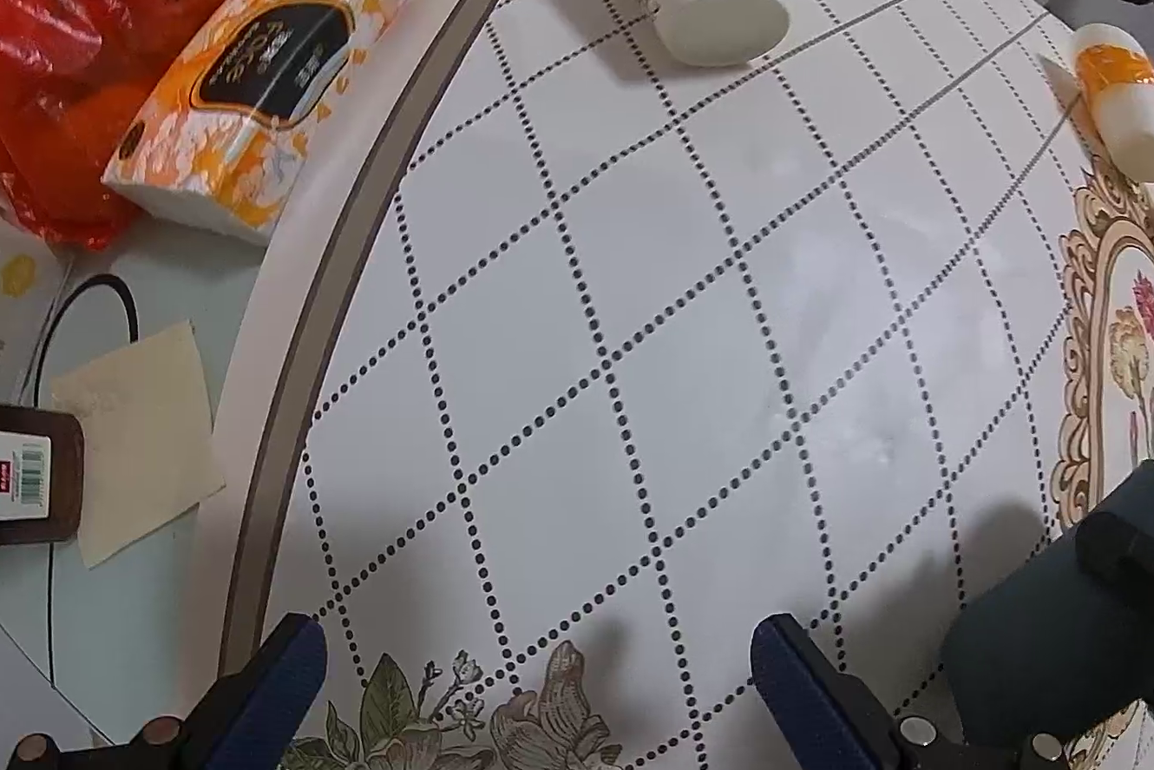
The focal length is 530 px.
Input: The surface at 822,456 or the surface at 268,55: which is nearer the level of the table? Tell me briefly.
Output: Of the surface at 822,456 and the surface at 268,55, the surface at 822,456 is lower.
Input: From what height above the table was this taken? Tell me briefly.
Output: The lens's height over the table is 17.2cm.
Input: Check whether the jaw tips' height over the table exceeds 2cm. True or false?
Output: True
